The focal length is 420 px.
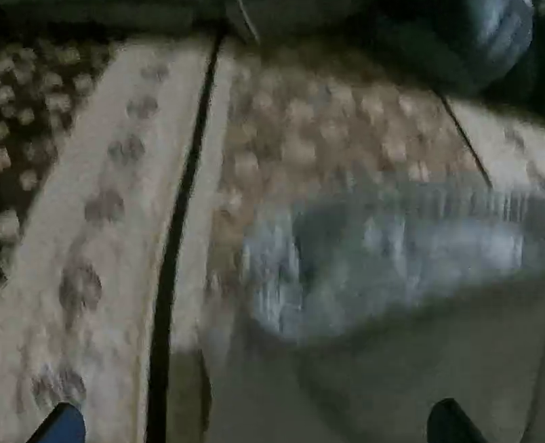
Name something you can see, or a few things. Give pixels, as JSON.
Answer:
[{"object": "pale blue-white garment", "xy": [424, 399]}]

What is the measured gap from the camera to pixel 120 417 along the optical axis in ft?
0.945

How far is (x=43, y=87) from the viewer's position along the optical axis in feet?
1.967

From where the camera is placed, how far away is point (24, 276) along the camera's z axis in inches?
14.28

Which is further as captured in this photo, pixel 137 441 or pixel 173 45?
pixel 173 45

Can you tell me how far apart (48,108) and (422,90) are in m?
0.648

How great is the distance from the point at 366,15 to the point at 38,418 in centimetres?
86.8

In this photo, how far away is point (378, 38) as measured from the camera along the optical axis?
0.791 m

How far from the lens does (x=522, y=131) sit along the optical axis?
72.8 cm

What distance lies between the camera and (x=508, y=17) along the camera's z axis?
0.670m

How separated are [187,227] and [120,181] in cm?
10.9

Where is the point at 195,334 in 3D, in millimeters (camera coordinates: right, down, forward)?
(-67, 97, 350)

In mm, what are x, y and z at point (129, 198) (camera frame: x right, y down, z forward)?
(-158, -29, 449)

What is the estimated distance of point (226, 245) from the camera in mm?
421

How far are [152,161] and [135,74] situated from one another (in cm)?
24.0

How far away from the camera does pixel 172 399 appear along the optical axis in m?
0.306

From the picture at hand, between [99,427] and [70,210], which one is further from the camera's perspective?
[70,210]

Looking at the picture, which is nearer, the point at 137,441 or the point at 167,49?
the point at 137,441
